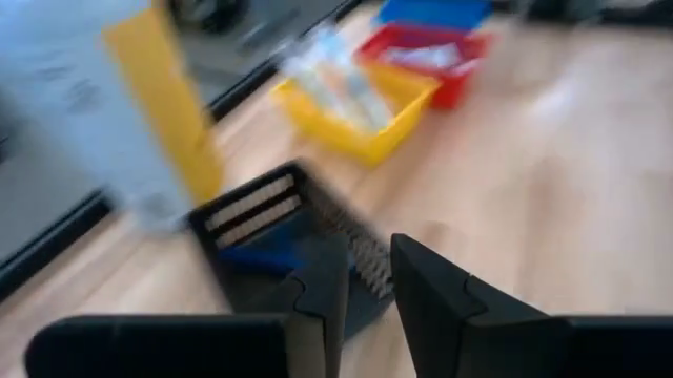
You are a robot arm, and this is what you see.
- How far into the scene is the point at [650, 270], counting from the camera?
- Looks like 268 mm.
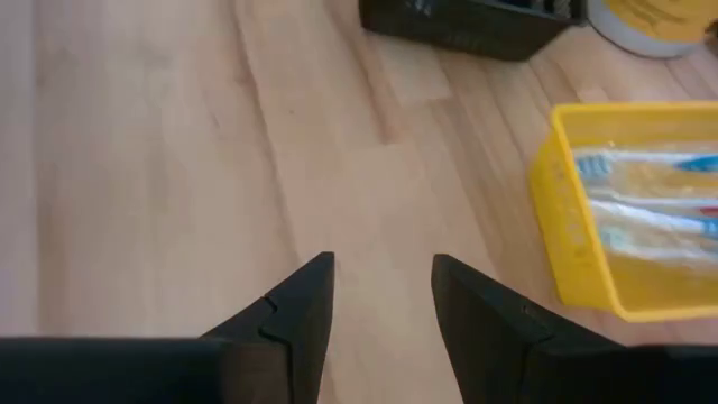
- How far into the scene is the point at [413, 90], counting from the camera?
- Looks like 259 mm.
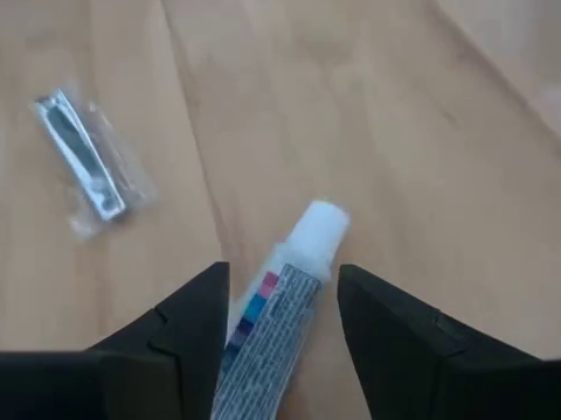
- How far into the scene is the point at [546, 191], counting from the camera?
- Looks like 143 mm.
